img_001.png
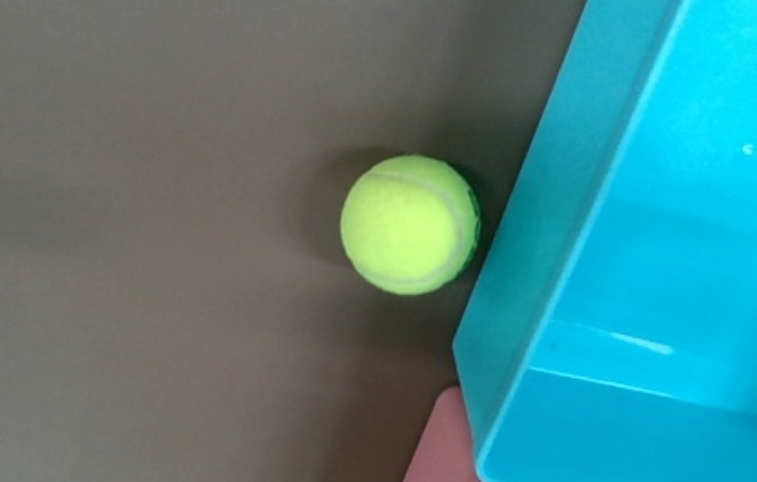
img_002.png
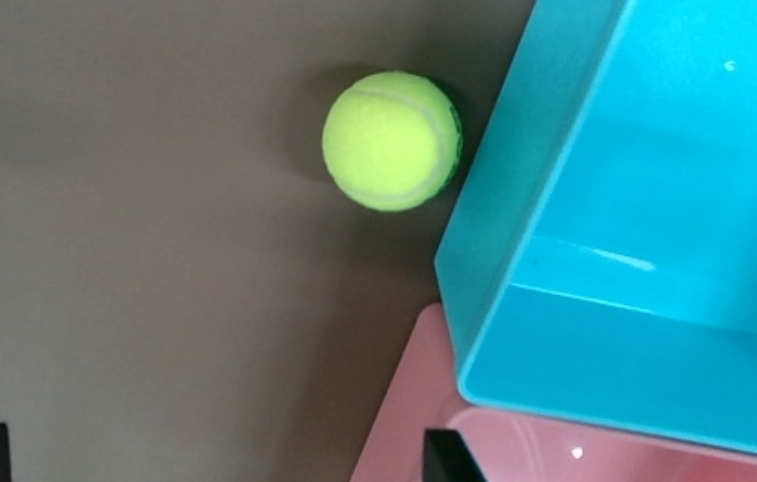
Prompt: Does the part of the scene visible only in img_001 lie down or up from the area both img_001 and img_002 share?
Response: up

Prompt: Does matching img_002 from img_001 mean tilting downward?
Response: yes

